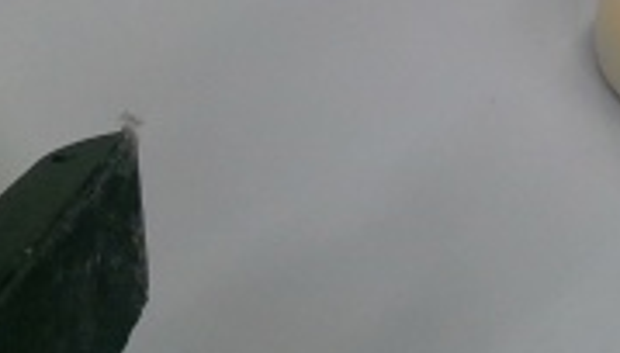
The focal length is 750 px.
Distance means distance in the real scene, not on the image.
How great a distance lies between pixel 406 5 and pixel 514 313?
98 mm

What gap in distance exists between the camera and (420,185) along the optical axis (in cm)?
19.0

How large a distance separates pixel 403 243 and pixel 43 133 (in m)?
0.097

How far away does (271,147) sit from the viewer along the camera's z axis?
0.643ft

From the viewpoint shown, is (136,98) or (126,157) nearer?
(126,157)

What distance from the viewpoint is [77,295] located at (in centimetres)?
8.0

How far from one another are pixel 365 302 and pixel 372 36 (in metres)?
0.081

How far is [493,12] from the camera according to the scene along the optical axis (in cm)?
22.0

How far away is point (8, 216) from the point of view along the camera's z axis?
0.077 metres

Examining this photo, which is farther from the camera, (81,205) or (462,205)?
(462,205)

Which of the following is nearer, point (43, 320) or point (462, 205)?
point (43, 320)

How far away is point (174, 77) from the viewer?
20.7 centimetres

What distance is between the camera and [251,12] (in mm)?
220

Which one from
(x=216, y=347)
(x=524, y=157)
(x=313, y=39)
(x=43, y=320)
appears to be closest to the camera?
(x=43, y=320)

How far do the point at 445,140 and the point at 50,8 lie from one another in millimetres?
121

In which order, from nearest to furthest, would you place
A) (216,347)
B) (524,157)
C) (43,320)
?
(43,320) → (216,347) → (524,157)

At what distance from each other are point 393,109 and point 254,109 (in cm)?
3.7

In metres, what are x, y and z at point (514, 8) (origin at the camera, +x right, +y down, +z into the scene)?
(0.061, -0.051, 0.221)

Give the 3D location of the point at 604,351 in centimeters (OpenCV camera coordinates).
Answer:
(6.6, 3.9, 16.8)

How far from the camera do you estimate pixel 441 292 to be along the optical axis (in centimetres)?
17.5

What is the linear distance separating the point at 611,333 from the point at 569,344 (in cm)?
1.0

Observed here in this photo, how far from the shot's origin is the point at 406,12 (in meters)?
0.220

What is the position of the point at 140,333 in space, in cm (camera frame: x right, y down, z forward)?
(-3.7, 3.5, 17.1)
